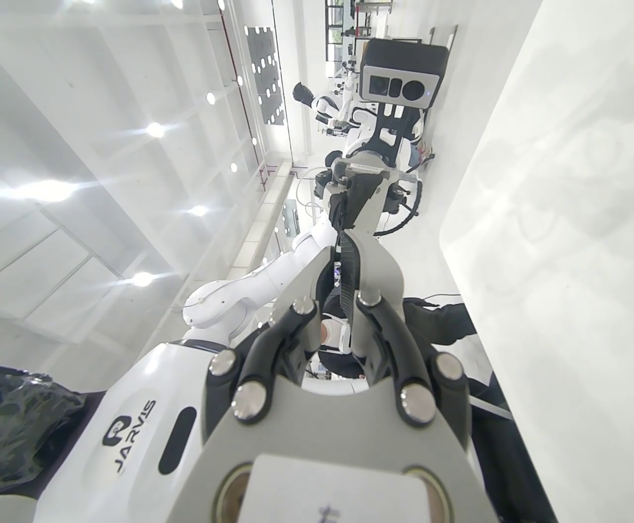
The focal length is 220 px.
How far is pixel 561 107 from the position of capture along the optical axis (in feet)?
0.91

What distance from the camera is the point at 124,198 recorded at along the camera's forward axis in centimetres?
338.3

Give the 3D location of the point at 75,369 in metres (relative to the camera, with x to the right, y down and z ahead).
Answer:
(-3.598, 1.721, 3.032)

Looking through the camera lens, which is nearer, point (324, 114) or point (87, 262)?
point (324, 114)

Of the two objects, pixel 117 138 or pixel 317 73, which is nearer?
pixel 117 138

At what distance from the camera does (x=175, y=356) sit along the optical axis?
392mm

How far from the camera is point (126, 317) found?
11.795ft

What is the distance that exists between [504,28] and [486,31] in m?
0.24

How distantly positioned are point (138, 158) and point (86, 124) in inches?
27.21

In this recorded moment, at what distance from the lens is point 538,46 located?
0.31 meters

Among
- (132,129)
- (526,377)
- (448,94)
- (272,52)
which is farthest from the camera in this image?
(272,52)

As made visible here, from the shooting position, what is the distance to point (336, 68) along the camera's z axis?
5.38m

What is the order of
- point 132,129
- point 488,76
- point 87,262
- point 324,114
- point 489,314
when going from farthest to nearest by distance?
point 132,129, point 87,262, point 324,114, point 488,76, point 489,314

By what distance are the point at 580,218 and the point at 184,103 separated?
18.503 feet

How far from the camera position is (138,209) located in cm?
358.7

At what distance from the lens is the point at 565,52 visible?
27.3cm

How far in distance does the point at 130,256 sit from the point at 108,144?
167.8 centimetres

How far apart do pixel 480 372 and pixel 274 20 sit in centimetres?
744.9

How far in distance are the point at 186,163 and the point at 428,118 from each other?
4.40 metres

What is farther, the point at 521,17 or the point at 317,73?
the point at 317,73

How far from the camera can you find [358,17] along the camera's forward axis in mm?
4626

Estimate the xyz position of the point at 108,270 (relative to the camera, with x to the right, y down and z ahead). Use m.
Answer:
(-3.439, 0.387, 3.342)

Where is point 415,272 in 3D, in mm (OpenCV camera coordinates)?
(980, 346, 2716)
